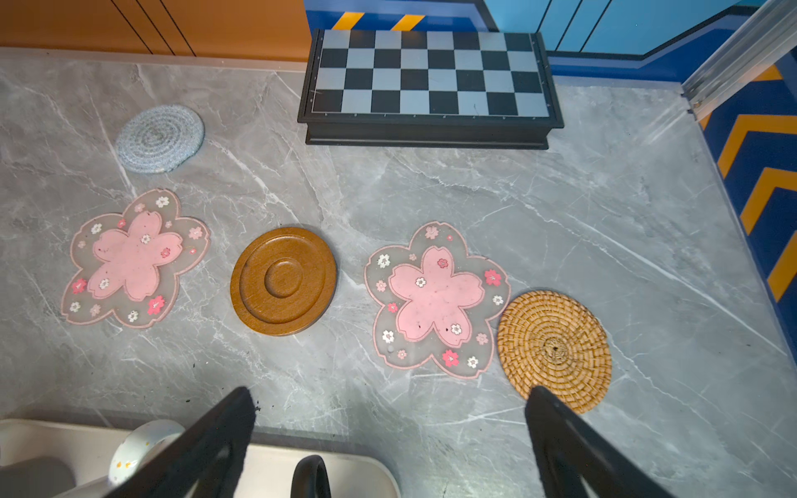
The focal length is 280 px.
* **the rattan coaster at (554, 347) lateral position vs fingertips:** 7 in right
* **the rattan coaster at (554, 347) axial distance ahead of gripper:** 5 in
